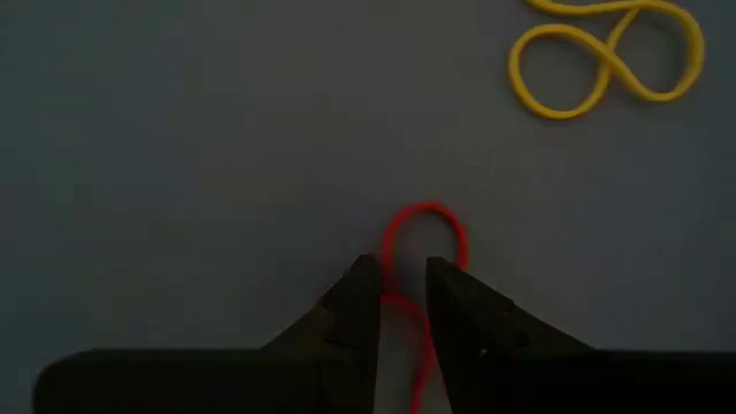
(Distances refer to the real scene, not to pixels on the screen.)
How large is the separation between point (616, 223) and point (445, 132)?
6.6cm

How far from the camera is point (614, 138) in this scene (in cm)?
12.3

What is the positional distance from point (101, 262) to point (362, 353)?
0.260 ft

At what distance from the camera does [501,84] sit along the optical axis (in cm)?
11.6

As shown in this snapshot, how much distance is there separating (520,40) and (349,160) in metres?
0.07

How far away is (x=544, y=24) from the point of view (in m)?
0.12

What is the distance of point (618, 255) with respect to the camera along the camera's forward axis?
0.12 meters

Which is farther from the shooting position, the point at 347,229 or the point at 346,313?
the point at 347,229

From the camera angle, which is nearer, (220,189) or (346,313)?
(346,313)

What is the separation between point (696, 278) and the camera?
12.9 centimetres

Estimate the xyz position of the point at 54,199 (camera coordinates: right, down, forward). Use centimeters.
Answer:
(-8.4, -0.3, 9.8)

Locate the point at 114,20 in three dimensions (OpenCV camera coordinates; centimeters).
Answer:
(-6.9, -5.1, 9.9)

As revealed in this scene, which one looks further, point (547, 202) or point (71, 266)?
point (547, 202)

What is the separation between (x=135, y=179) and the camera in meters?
0.10

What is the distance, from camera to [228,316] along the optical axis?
10.5 centimetres

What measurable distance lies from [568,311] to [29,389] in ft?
0.52

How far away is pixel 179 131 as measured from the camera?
10.2 cm
